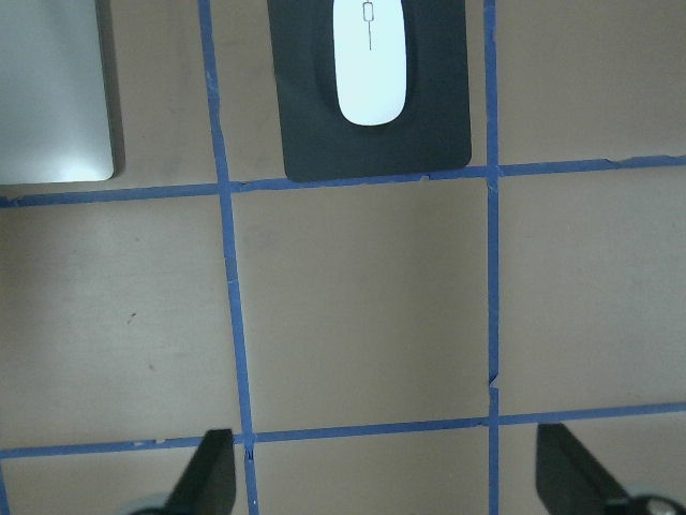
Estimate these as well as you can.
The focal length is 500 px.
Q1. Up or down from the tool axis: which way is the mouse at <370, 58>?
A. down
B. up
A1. B

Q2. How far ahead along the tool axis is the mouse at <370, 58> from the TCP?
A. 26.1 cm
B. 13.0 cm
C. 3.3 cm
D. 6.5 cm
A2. A

